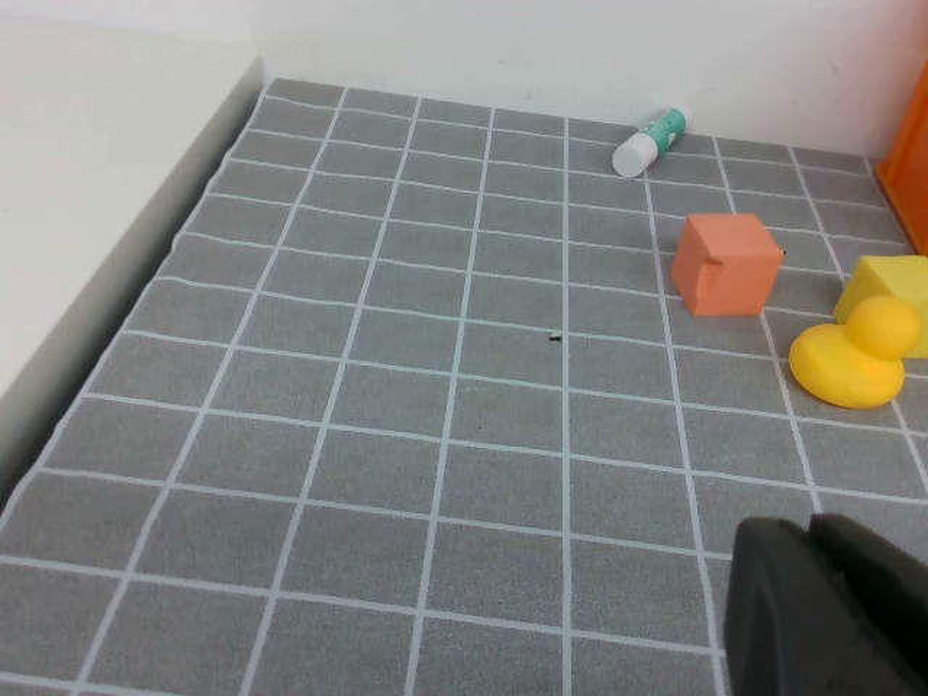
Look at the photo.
**Question:** To get the orange cube at (727, 261) onto the yellow duck, is the required image direction down or up?
Options: down | up
**Answer:** down

**Question:** is the orange cube at (727, 261) narrow enough for a gripper opening of 2 cm?
Options: No | Yes
**Answer:** No

**Question:** Which direction must the yellow duck be moved, horizontally, to be centred in the photograph?
Options: left | right
**Answer:** left

